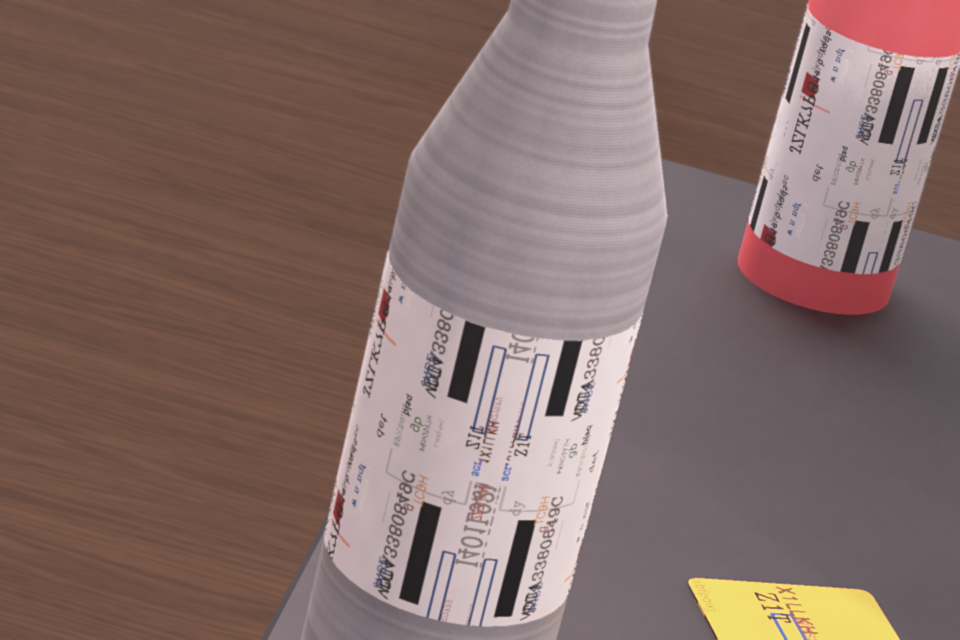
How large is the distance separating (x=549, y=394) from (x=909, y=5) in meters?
0.333

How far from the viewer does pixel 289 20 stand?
3854mm

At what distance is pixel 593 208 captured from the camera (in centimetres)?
71.2

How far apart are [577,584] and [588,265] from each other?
0.555 feet

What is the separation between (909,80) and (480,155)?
0.346 metres

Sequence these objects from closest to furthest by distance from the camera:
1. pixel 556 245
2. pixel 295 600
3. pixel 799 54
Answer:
1. pixel 556 245
2. pixel 295 600
3. pixel 799 54

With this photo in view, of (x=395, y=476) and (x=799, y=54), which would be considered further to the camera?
(x=799, y=54)

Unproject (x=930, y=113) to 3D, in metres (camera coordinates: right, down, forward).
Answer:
(0.144, -0.066, 1.039)

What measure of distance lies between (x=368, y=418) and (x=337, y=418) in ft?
7.275

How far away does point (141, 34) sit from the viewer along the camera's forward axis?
12.173ft

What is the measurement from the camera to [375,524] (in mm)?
749

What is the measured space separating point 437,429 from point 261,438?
7.124ft

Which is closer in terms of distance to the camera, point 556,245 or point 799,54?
point 556,245

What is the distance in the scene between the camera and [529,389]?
2.381ft

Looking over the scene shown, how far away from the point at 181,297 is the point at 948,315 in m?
2.083

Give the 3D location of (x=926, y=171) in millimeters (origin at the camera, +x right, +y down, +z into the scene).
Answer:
(145, -48, 1058)

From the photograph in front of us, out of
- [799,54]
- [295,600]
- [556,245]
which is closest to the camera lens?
[556,245]

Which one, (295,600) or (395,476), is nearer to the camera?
(395,476)

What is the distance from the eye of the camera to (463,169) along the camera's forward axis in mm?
715

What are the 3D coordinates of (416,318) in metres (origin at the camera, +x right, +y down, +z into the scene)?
(-0.014, 0.000, 0.728)

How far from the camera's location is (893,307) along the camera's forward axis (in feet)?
3.536

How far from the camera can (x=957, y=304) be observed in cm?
109.2

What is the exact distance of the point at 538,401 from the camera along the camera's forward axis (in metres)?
0.728
